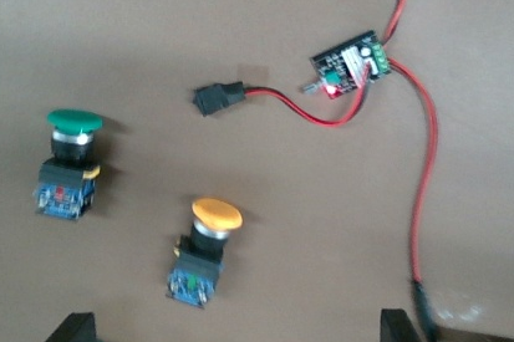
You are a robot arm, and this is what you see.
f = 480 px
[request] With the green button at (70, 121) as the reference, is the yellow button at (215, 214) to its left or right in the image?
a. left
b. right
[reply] b
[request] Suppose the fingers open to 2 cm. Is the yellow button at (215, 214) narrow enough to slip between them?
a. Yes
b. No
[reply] b
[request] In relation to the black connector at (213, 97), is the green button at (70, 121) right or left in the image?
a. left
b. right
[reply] a
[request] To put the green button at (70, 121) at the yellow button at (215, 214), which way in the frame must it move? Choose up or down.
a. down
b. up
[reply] a
